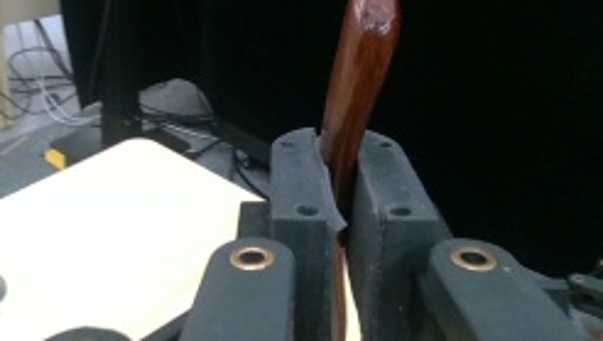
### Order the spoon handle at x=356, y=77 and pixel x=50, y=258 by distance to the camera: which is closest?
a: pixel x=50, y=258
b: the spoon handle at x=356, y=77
b

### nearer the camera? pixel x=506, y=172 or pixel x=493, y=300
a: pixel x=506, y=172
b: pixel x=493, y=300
b

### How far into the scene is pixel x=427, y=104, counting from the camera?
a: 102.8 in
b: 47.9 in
b

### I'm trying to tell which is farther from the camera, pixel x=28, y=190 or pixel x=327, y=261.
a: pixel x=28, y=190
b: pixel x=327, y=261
a

